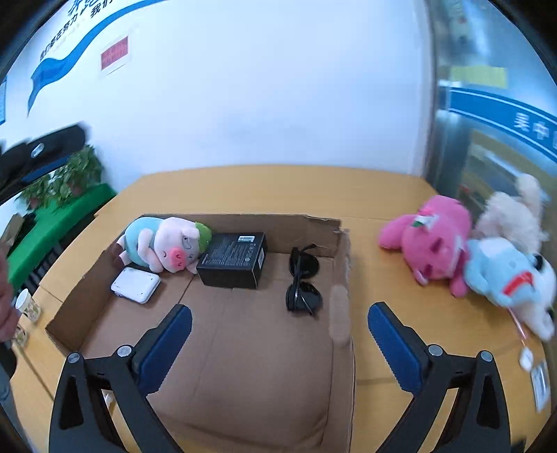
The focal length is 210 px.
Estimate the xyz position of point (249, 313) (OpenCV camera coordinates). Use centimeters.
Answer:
(-4.4, 10.5, 30.1)

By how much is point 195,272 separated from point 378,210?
0.472 meters

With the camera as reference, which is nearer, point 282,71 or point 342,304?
point 342,304

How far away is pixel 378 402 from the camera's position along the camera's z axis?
0.187 meters

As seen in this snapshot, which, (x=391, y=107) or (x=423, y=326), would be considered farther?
(x=391, y=107)

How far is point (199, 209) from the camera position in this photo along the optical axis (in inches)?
22.19

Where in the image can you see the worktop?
(400, 314)

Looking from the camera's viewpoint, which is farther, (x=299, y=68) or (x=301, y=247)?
(x=299, y=68)

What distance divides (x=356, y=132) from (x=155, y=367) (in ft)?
2.850

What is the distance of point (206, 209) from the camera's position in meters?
0.562

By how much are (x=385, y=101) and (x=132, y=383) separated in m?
0.920

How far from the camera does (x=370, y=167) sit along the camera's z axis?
78.4cm

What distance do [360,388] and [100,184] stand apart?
148.2 centimetres

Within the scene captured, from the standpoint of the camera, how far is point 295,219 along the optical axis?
0.368 meters

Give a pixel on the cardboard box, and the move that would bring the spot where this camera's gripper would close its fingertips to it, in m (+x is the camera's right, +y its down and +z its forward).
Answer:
(343,265), offset (0.088, -0.004, 0.157)

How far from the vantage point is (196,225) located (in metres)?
0.373

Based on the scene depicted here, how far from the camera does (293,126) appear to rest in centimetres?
72.9

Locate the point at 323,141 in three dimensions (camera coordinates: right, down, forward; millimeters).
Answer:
(173, -389, 750)

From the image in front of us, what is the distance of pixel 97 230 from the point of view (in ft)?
1.712
